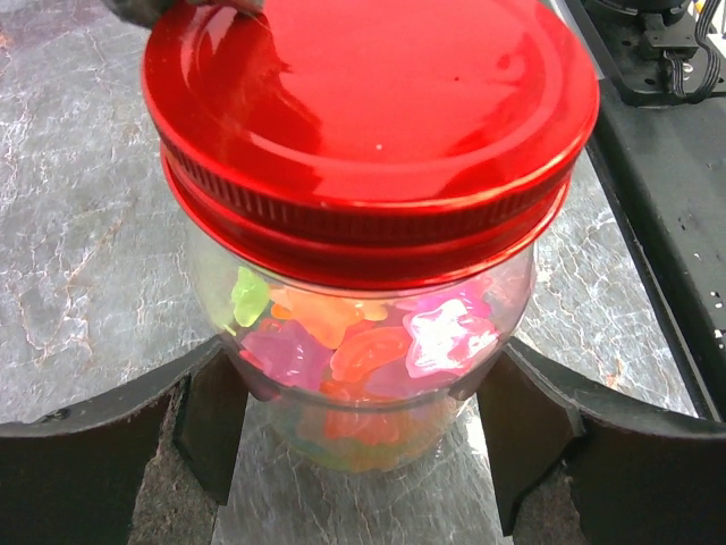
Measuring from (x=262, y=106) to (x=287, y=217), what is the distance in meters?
0.018

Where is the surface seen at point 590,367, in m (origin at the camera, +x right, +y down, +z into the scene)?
(0.087, 0.037, 0.174)

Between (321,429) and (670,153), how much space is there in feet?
0.801

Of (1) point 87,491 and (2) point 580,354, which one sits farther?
(2) point 580,354

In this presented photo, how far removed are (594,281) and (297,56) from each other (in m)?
0.176

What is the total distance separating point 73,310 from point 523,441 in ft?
0.610

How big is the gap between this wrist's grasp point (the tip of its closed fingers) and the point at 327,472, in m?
0.052

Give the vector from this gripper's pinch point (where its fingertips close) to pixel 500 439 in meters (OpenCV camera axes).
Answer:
(0.037, 0.026, -0.031)

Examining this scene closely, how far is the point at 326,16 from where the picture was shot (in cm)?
6.6

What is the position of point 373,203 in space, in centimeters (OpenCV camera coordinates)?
(0.0, -0.7, 4.5)

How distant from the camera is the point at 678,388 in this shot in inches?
6.65

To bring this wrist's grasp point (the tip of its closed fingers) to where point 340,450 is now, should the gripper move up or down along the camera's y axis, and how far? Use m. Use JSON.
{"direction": "down", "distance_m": 0.026}

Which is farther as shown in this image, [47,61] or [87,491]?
[47,61]

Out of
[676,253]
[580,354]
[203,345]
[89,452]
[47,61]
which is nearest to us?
[89,452]

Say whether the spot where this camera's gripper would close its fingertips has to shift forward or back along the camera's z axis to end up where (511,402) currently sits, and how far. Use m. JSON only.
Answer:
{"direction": "back", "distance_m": 0.041}

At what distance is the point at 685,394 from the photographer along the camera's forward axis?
0.550 feet

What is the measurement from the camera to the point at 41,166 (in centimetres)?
23.6

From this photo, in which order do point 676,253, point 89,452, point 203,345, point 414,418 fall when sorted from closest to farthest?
point 89,452
point 414,418
point 203,345
point 676,253

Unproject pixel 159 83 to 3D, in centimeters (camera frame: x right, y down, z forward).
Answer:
(-2.7, -2.4, 5.7)

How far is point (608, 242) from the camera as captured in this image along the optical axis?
20.6 cm

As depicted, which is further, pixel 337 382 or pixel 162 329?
pixel 162 329

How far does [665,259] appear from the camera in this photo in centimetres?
20.4

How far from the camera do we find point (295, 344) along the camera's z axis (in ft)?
0.233

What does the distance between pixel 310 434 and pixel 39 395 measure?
13.0 centimetres

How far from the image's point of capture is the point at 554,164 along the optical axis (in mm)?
50

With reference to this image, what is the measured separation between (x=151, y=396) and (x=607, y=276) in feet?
0.612

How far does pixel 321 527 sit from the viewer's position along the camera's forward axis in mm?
145
